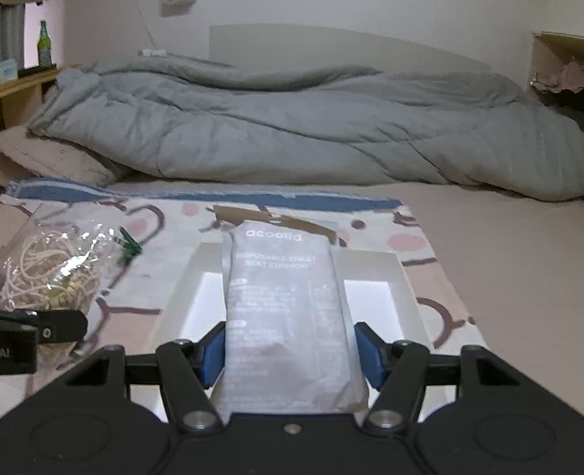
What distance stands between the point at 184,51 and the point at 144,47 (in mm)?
184

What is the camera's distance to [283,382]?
0.352 ft

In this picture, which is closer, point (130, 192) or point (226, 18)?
point (130, 192)

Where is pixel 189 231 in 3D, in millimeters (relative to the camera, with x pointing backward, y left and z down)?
(-508, 170, -11)

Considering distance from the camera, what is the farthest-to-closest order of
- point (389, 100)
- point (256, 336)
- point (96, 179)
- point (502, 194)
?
point (389, 100) → point (502, 194) → point (96, 179) → point (256, 336)

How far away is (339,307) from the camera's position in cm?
13.4

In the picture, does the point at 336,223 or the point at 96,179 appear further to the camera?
the point at 96,179

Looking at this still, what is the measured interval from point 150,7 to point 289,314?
1379mm

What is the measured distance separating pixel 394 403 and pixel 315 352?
0.196ft

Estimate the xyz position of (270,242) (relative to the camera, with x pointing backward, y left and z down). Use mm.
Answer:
(-152, 10, 2)

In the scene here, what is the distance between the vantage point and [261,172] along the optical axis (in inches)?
28.01

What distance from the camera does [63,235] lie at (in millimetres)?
492

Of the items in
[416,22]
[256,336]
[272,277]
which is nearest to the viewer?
[256,336]

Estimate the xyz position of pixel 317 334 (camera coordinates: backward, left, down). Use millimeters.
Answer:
(-123, -10, 39)

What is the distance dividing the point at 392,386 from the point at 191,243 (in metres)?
0.46

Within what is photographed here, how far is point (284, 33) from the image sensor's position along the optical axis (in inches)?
39.98

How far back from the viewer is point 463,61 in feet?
3.38

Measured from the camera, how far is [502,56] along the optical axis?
1.00 m

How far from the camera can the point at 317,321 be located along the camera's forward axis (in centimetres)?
12.6

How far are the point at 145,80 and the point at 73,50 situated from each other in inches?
28.16

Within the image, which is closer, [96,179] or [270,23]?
[96,179]

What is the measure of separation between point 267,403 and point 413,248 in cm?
42.7

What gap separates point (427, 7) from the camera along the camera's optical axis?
36.56 inches
